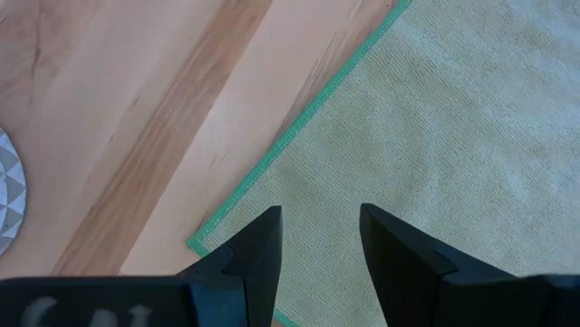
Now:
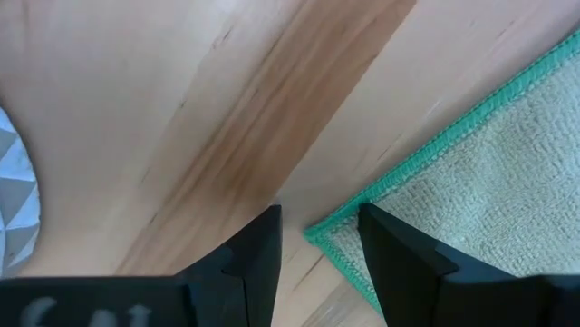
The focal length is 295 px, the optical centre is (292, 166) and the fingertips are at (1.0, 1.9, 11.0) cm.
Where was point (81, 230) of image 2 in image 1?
[47, 222]
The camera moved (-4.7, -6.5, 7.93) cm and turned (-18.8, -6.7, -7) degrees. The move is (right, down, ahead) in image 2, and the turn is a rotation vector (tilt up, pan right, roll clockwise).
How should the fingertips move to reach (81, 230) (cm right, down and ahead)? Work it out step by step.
In image 1: (47, 222)
Lens distortion: small
Corrected for the turn = (47, 222) rotated by (18.8, 6.7, 7) degrees = (100, 98)
Parallax in y = 98 - 230 = -132 px
Pixels from centre = 98 - 166 = -68 px
Depth = (focal length × move down - pixels from centre × move ahead) / parallax = (295 × (-6.5) - (-68) × 7.93) / (-132) = (-1917.5 - (-539.24)) / (-132) = -1378.26 / (-132) = 10.4 cm
Right of the camera ≈ -7.6 cm
Down from the camera ≈ 2.3 cm
Offset = (right, down, depth) - fingertips = (-7.6, 2.3, 10.4) - (1.0, 1.9, 11.0) = (-8.6, 0.4, -0.6) cm
Would the fingertips close on that exact spot? no
